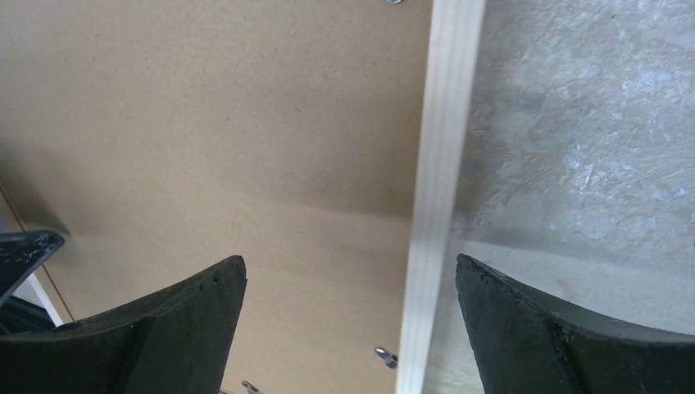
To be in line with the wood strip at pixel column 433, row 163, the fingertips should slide 1.3 inches right.
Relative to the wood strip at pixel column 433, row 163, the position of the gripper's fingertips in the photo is lower.
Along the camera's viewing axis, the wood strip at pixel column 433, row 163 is 5.5 inches out.
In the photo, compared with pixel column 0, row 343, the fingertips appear higher.
